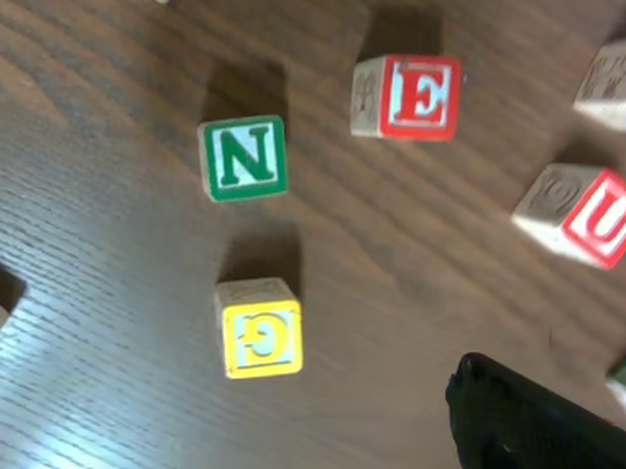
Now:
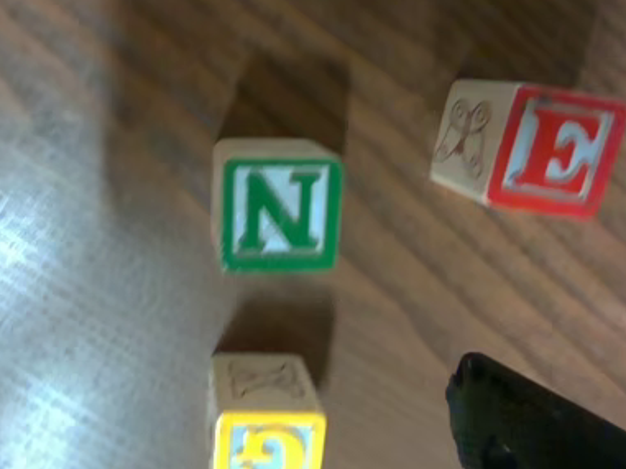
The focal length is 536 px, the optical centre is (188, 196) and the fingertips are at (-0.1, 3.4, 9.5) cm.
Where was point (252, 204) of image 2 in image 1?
[226, 154]
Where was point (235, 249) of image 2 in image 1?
[219, 185]
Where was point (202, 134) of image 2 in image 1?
[188, 120]
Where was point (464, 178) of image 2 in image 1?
[367, 125]
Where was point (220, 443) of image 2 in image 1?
[227, 331]
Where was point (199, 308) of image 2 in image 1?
[201, 248]
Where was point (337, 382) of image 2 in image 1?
[311, 295]
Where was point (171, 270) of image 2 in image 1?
[177, 221]
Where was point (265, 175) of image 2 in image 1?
[232, 132]
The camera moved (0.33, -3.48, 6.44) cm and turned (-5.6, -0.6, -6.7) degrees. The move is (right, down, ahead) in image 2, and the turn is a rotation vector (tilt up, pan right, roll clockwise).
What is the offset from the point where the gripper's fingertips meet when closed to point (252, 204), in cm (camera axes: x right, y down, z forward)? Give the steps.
Same point in image 1: (226, 154)
Lens distortion: small
With the camera's turn undone = (226, 154) rotated by (5.6, 0.6, 6.7) degrees = (240, 106)
Shift in y = 106 - 204 = -98 px
Pixels from centre = 106 - 196 = -90 px
Depth = (focal length · move down - pixels from centre · move ahead) / shift = (536 · (-3.48) - (-90) · 6.44) / (-98) = (-1865.28 - (-579.6)) / (-98) = -1285.68 / (-98) = 13.1 cm
Right of the camera = (x - centre x) · depth / focal length = (252 - 188) · 13.1 / 536 = 1.6 cm
Down from the camera = (y - centre y) · depth / focal length = (204 - 196) · 13.1 / 536 = 0.2 cm
Offset = (right, down, depth) - fingertips = (1.6, 0.2, 13.1) - (-0.1, 3.4, 9.5) = (1.7, -3.2, 3.6) cm
Is that point where the fingertips would close? no
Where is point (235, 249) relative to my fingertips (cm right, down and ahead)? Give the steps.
Same point in image 1: (219, 185)
Lens distortion: small
With the camera's turn undone = (219, 185) rotated by (5.6, 0.6, 6.7) degrees = (229, 136)
Shift in y = 136 - 249 = -113 px
Pixels from centre = 136 - 196 = -60 px
Depth = (focal length · move down - pixels from centre · move ahead) / shift = (536 · (-3.48) - (-60) · 6.44) / (-113) = (-1865.28 - (-386.4)) / (-113) = -1478.88 / (-113) = 13.1 cm
Right of the camera = (x - centre x) · depth / focal length = (235 - 188) · 13.1 / 536 = 1.1 cm
Down from the camera = (y - centre y) · depth / focal length = (249 - 196) · 13.1 / 536 = 1.3 cm
Offset = (right, down, depth) - fingertips = (1.1, 1.3, 13.1) - (-0.1, 3.4, 9.5) = (1.2, -2.1, 3.6) cm
Is that point where the fingertips would close? no
